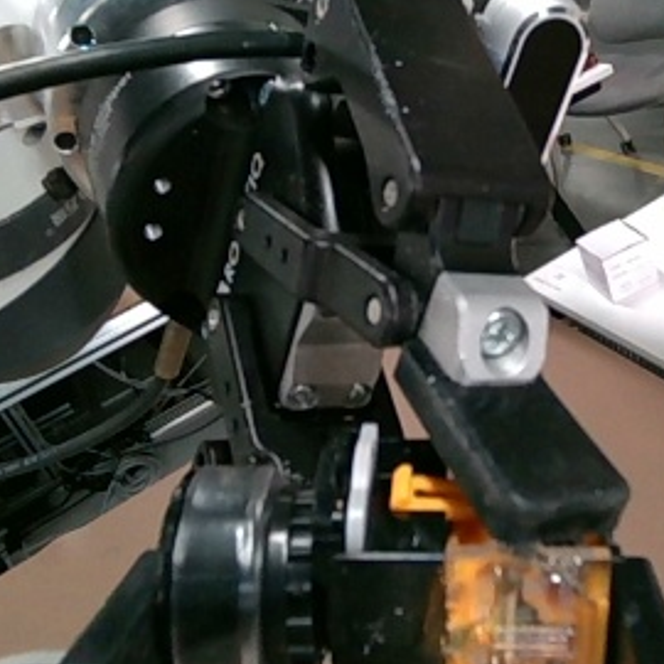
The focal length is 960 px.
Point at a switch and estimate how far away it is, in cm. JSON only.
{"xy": [522, 633], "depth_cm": 13.5}
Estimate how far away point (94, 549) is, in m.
1.19
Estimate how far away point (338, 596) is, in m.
0.13
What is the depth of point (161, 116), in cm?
21.2
